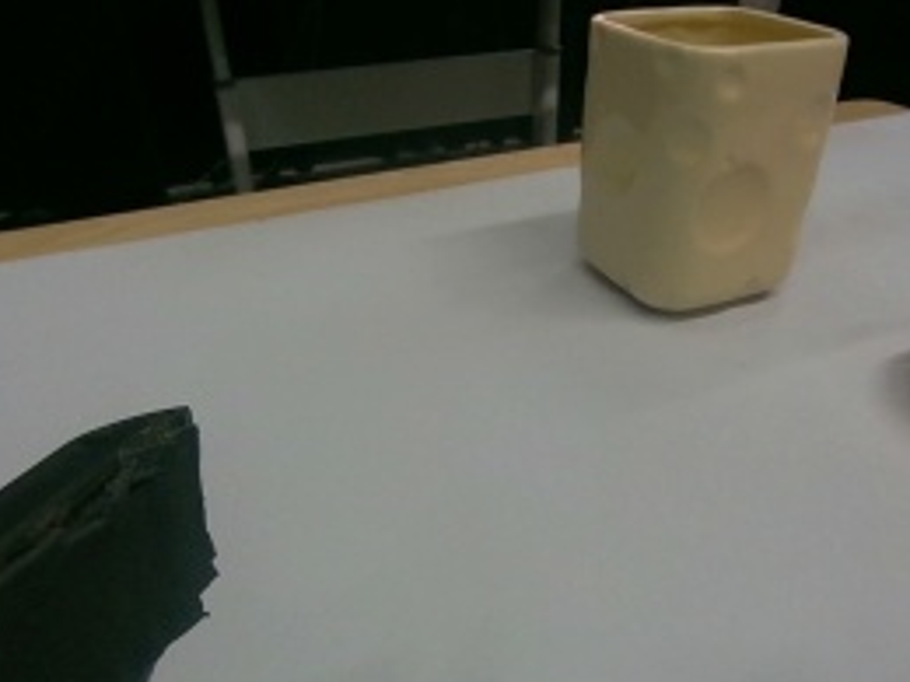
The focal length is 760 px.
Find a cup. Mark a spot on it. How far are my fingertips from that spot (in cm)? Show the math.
Where the fingertips would meet: at (571, 464), depth ≈ 11.4 cm
Cup: at (708, 159), depth ≈ 28.9 cm
Ahead = object depth - fingertip depth = 28.9 - 11.4 = 17.5 cm
Right of the fingertips ≈ 6.7 cm
Down from the fingertips ≈ -10.5 cm
Total distance = sqrt(ahead^2 + right^2 + down^2) = sqrt(17.5^2 + 6.7^2 + (-10.5)^2) = 21.5 cm
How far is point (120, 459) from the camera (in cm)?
7.6
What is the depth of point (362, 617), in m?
0.206
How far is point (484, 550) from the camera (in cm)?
22.6
